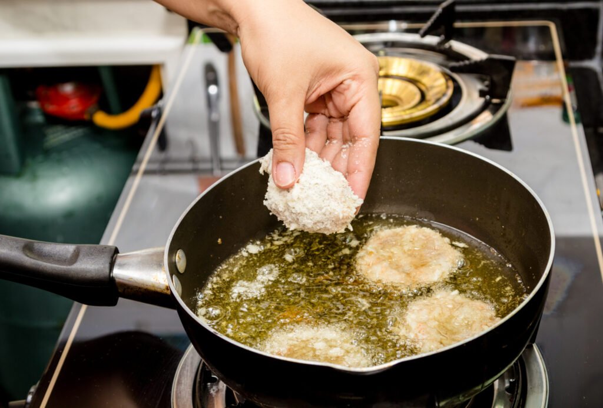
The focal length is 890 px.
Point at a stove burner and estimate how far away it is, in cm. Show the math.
Location: (464, 80)
Endpoints: (361, 33), (496, 122)
Apparent size = sqrt((496 - 361)^2 + (122 - 33)^2) = 162 px
True size: about 14.2 cm
Distance from the camera = focal length * true size / apparent size = 890 * 14.2 / 162 = 78.0 cm
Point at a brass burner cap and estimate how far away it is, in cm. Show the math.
Location: (411, 90)
Endpoints: (379, 90), (452, 88)
Apparent size = sqrt((452 - 379)^2 + (90 - 88)^2) = 73 px
True size: about 6.6 cm
Distance from the camera = focal length * true size / apparent size = 890 * 6.6 / 73 = 80.5 cm
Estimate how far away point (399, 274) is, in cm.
63.5
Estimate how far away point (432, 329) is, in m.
0.583
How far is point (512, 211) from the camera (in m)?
0.636
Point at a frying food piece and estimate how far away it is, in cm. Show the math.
Location: (317, 345)
Endpoints: (268, 338), (370, 358)
Apparent size = sqrt((370 - 268)^2 + (358 - 338)^2) = 104 px
True size: about 6.8 cm
Distance from the camera = focal length * true size / apparent size = 890 * 6.8 / 104 = 58.2 cm
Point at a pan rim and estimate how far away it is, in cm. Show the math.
Location: (393, 362)
Endpoints: (178, 302), (552, 248)
Apparent size = sqrt((552 - 178)^2 + (302 - 248)^2) = 378 px
True size: about 21.2 cm
Distance from the camera = focal length * true size / apparent size = 890 * 21.2 / 378 = 49.9 cm
